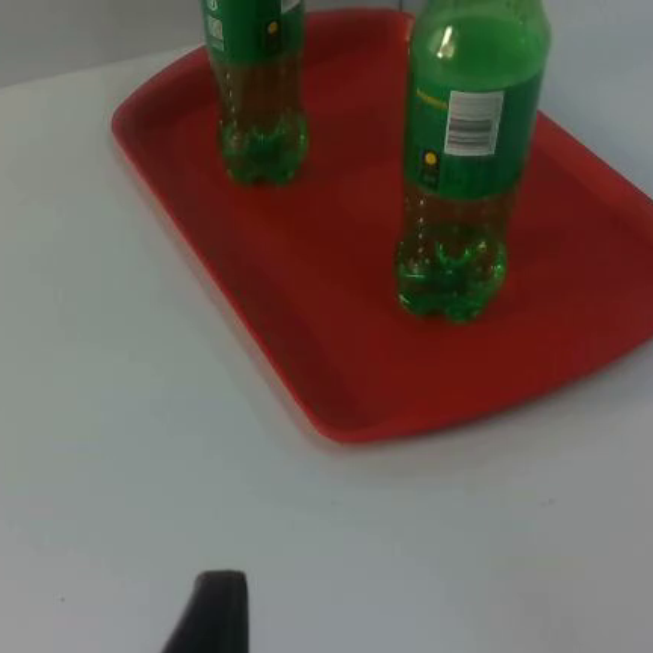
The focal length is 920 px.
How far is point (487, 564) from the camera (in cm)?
43.8
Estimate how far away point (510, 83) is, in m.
0.41
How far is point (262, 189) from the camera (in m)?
0.62
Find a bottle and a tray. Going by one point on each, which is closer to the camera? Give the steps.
Bottle: pixel (479, 52), depth ≈ 40.5 cm
Tray: pixel (606, 268), depth ≈ 55.0 cm
Comparison: 40.5 < 55.0
Closer to the camera: bottle
